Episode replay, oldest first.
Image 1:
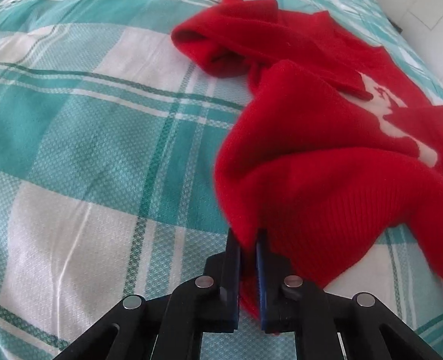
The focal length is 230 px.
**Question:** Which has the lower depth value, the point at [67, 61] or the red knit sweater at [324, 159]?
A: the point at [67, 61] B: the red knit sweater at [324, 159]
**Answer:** B

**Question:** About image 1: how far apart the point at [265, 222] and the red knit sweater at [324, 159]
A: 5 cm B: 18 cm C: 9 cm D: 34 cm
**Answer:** A

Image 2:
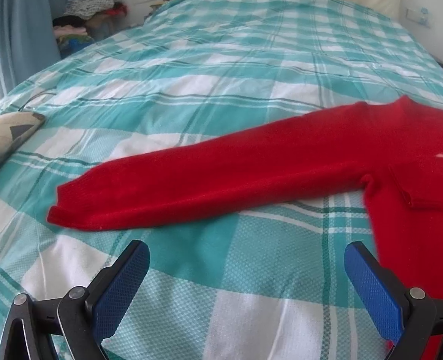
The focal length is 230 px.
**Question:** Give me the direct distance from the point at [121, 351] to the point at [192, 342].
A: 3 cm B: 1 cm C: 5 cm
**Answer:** C

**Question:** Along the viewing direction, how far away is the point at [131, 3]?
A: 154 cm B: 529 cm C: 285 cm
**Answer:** A

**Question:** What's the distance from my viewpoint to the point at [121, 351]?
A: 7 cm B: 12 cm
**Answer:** B

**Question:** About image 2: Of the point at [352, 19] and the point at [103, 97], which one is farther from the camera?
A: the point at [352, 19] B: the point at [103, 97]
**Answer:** A

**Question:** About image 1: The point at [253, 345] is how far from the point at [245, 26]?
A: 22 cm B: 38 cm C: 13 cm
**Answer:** A

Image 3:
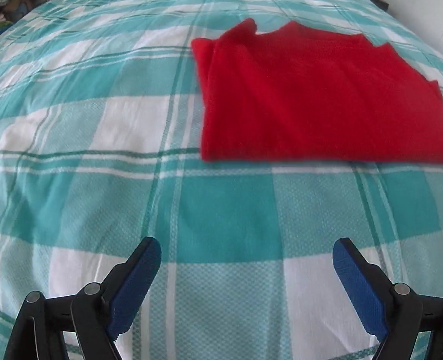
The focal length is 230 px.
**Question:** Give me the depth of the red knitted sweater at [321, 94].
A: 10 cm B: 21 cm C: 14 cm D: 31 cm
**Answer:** B

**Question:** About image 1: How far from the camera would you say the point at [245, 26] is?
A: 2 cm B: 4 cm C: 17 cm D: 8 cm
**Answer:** C

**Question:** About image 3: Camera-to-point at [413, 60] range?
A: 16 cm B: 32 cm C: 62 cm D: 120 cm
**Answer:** B

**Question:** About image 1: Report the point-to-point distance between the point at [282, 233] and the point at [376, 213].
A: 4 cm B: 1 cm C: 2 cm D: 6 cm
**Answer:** D

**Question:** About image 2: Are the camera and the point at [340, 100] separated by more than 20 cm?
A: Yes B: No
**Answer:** A

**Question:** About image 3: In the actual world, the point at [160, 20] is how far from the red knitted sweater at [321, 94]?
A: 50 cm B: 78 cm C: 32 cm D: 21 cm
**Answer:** C

